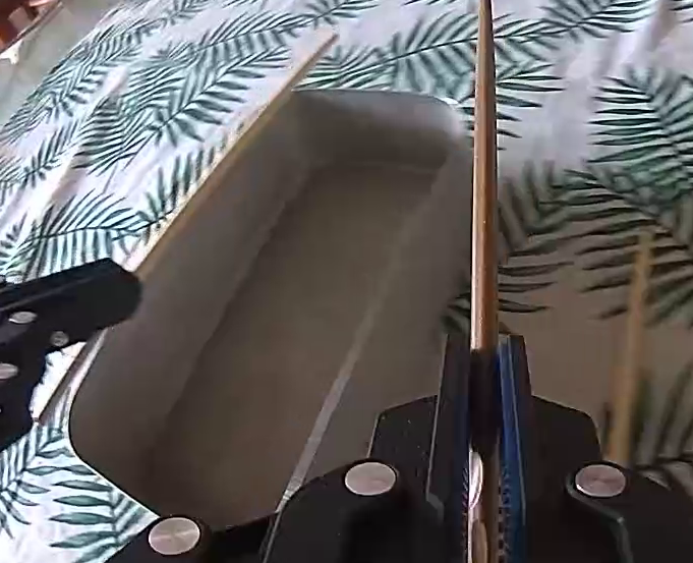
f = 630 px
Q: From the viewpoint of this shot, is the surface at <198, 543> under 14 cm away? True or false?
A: true
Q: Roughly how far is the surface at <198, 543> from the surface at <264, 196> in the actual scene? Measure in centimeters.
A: That's roughly 26.9 cm.
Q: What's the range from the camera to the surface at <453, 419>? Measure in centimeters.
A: I'd say 9.8 cm.
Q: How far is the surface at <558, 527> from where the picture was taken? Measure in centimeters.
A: It's about 7.6 cm away.
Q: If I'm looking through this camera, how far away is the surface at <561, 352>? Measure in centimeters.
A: 24.0 cm, roughly.
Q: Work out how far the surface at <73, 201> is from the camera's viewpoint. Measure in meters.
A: Maybe 0.450 m.
